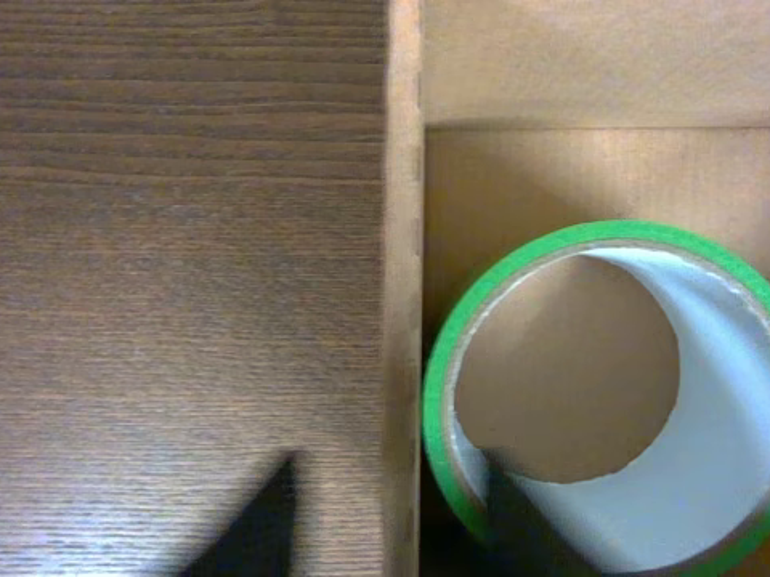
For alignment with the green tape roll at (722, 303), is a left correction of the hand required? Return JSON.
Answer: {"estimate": false}
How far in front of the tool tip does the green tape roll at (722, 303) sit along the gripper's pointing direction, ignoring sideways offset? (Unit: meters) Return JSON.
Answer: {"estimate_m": 0.043}
